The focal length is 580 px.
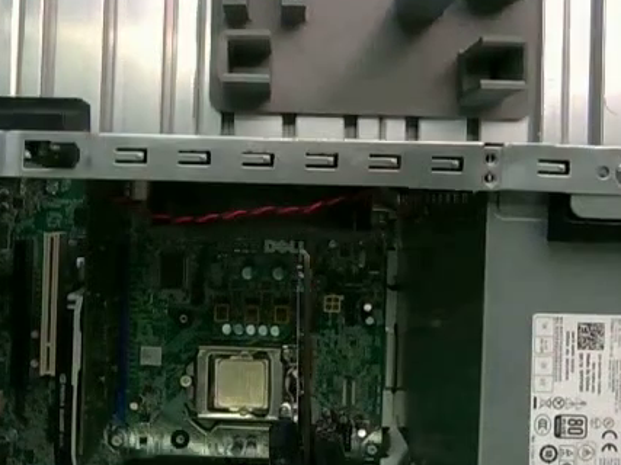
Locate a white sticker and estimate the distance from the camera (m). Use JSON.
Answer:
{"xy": [589, 417], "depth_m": 0.224}

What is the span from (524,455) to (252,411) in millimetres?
174

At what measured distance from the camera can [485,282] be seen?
221 millimetres

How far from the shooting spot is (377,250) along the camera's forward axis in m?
0.361

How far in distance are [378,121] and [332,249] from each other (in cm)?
8.8

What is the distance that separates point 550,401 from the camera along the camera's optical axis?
0.223 meters

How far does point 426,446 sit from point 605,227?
0.143m

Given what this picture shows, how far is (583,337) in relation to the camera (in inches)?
8.79

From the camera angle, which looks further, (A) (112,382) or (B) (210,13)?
(B) (210,13)

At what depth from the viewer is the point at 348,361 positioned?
0.361 m

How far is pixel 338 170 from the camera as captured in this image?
201 mm

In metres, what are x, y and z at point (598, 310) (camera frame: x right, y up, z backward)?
(0.107, -0.029, -0.223)

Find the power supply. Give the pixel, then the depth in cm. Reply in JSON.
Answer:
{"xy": [509, 300], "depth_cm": 22.1}

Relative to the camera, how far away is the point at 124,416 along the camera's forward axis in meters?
0.351

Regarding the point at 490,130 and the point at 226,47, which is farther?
the point at 490,130

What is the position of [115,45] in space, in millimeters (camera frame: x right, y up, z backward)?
(-125, 120, -357)

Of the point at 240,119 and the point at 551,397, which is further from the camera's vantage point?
the point at 240,119

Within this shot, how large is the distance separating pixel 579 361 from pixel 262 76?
0.699 feet

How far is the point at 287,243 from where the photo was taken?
0.357m
